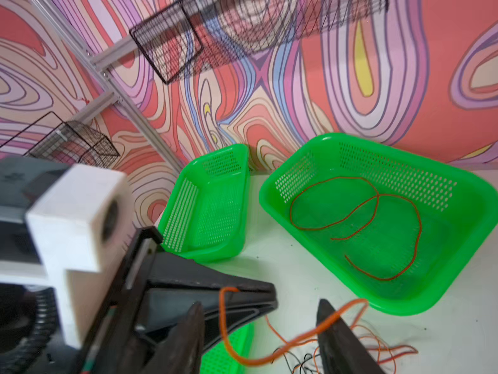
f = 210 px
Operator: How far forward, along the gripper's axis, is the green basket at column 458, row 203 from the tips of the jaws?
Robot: Around 25.2 centimeters
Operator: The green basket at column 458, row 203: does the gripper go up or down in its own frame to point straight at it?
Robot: Down
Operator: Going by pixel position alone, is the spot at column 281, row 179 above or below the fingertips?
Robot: Above
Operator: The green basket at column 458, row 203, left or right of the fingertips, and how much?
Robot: 35.1 centimeters to the right
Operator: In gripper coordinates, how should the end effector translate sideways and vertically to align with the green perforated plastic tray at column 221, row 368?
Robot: 6.3 centimeters to the left and 37.6 centimeters down
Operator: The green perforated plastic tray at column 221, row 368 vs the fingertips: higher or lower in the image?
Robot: Lower
